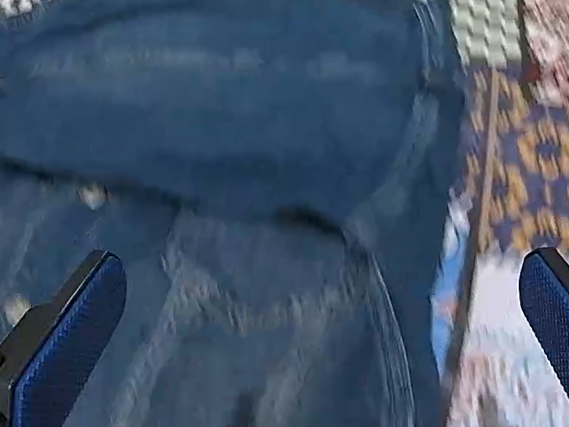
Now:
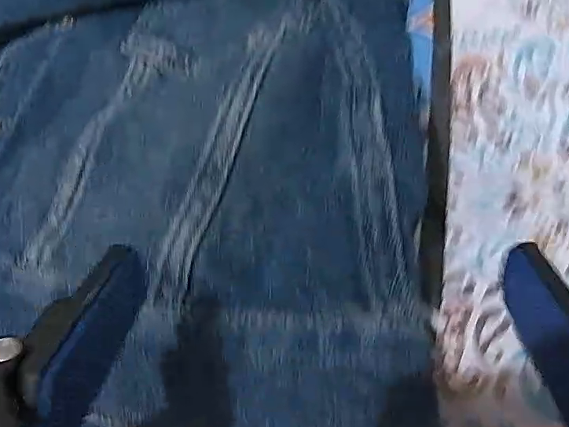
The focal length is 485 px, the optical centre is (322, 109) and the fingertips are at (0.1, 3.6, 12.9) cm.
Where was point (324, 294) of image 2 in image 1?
out of view
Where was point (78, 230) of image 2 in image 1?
out of view
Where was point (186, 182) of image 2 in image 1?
out of view
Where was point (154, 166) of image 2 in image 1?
[204, 420]
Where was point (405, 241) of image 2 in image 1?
out of view
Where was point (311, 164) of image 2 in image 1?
out of view
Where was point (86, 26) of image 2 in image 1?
[120, 207]
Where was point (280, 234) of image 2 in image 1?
out of view
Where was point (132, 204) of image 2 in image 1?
out of view
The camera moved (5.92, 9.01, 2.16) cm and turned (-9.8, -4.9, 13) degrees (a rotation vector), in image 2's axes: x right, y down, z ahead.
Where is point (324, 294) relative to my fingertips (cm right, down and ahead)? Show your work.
Same point in image 1: out of view, so can't triangulate
Depth ≈ 13.5 cm
Right of the camera ≈ 0.0 cm
Down from the camera ≈ 5.4 cm
Offset = (right, down, depth) - fingertips = (0.0, 5.4, 13.5) - (0.1, 3.6, 12.9) = (-0.1, 1.8, 0.6) cm
Between the fingers? no
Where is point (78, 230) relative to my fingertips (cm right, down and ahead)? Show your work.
Same point in image 1: out of view, so can't triangulate
Depth ≈ 15.2 cm
Right of the camera ≈ -8.7 cm
Down from the camera ≈ 4.3 cm
Offset = (right, down, depth) - fingertips = (-8.7, 4.3, 15.2) - (0.1, 3.6, 12.9) = (-8.8, 0.7, 2.3) cm
Between the fingers? no
